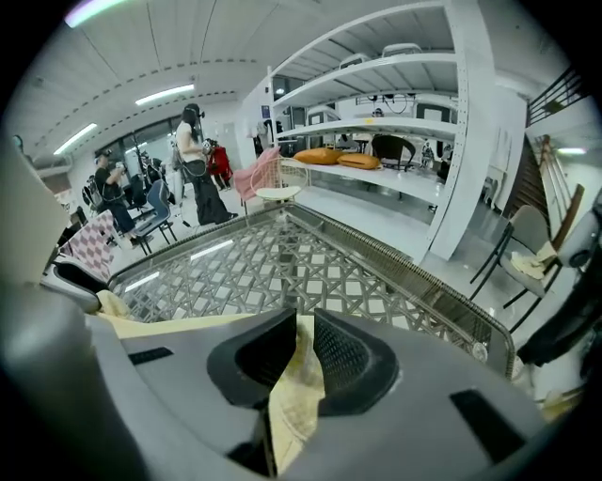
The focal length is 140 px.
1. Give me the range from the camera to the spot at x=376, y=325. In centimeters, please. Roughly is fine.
7 cm
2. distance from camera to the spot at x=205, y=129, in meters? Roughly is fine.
2.99 m
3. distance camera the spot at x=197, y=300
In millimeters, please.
188 mm
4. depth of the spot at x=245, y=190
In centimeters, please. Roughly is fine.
178 cm
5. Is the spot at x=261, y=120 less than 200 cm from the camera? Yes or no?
no
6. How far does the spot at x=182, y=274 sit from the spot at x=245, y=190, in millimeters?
1802 mm
